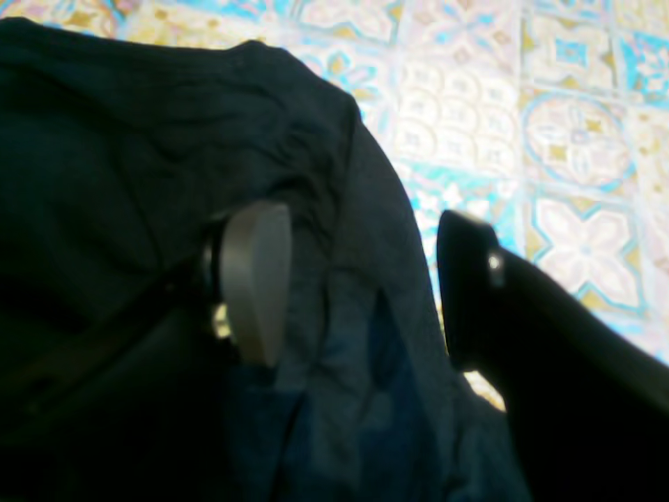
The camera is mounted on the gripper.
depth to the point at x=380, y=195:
215 millimetres
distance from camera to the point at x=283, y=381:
178 millimetres
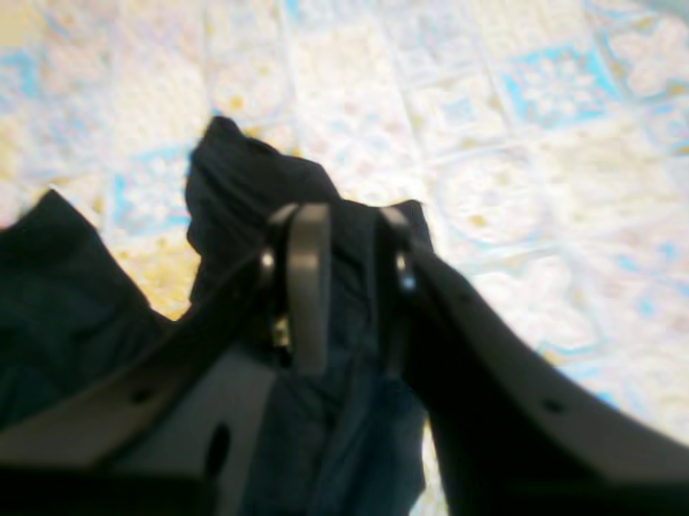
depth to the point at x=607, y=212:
283 millimetres
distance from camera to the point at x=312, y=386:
239 millimetres
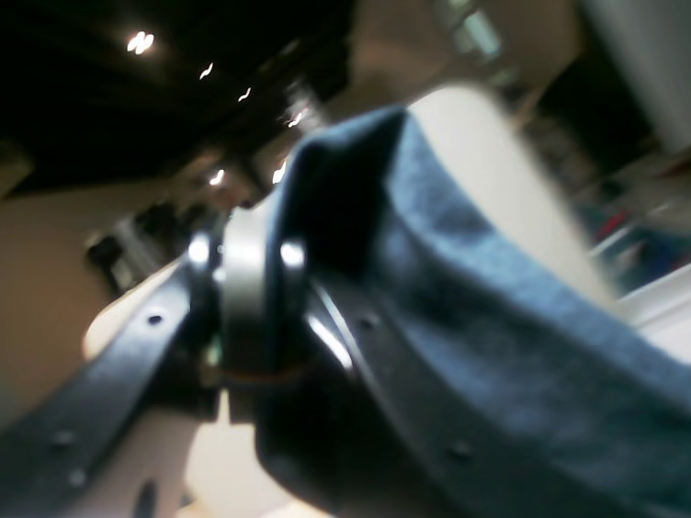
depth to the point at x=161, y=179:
4667 millimetres
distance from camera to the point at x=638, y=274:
923 millimetres
